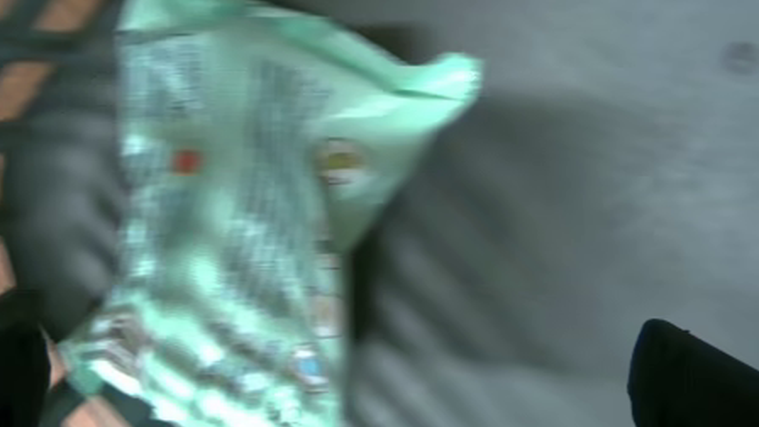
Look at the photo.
How far off is the pale teal bag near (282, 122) from whoever took this picture? Report lengths in meters. It's 0.11 m away.
Say the move that gets the fingers lined up with the pale teal bag. Report lengths in meters. 0.01 m left and 0.03 m up to line up with the pale teal bag.
